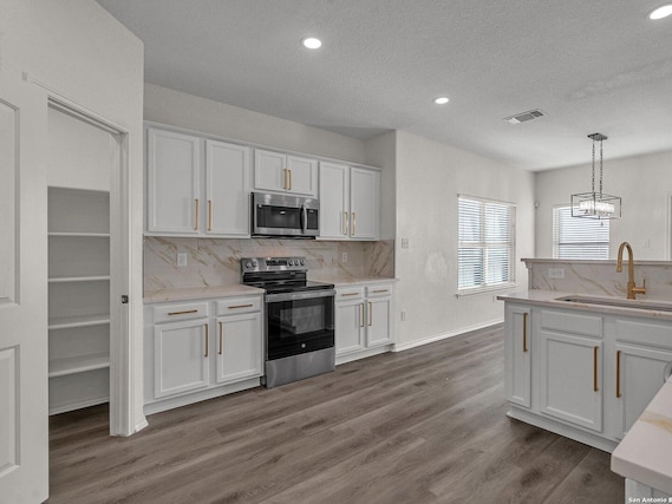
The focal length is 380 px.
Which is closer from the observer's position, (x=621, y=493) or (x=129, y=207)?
(x=621, y=493)

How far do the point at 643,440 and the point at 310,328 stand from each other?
10.2 feet

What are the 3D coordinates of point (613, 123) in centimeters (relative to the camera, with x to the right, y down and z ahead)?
(317, -147, 417)

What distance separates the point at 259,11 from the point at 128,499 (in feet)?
9.20

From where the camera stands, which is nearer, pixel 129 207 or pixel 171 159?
pixel 129 207

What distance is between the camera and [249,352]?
3.32 meters

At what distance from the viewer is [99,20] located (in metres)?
2.32

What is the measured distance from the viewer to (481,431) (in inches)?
100.0

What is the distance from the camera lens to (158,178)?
3.14 meters

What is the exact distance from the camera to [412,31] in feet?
8.21

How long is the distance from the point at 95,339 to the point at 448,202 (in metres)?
4.33

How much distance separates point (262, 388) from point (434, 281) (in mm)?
2698

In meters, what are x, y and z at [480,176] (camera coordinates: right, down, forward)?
(2.24, -1.17, 5.74)

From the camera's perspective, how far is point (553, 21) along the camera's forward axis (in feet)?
7.66

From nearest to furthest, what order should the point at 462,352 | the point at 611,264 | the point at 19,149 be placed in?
the point at 19,149, the point at 611,264, the point at 462,352

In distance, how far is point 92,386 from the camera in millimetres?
3106

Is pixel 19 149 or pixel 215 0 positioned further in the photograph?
pixel 215 0

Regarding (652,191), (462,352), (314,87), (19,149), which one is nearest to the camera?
(19,149)

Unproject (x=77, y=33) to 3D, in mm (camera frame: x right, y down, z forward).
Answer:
(-1435, -1217, 2162)

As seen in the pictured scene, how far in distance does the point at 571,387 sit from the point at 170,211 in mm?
3249

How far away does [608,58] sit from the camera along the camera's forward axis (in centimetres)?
276

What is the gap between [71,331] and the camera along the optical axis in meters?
3.06

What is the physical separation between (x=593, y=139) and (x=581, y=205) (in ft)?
3.75
